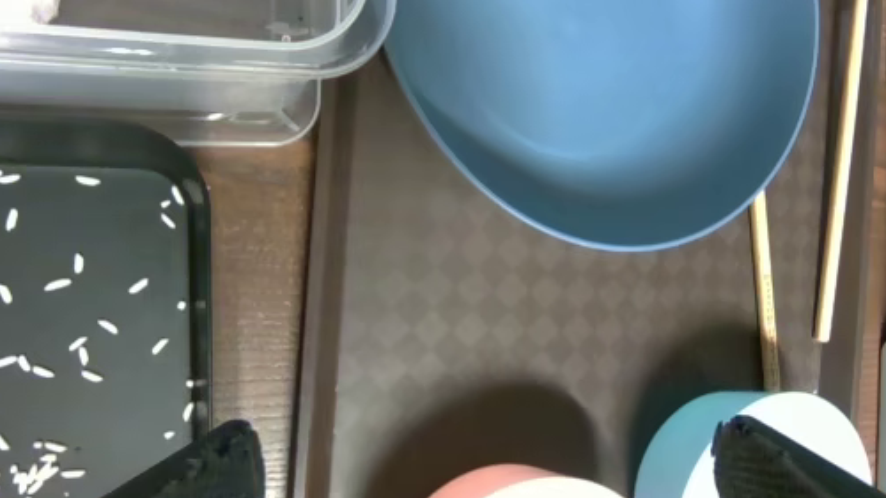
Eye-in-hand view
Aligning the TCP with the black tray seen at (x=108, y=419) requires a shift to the left.
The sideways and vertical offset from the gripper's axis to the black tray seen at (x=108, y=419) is 13cm to the left and 7cm down.
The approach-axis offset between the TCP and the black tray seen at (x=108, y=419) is 8cm.
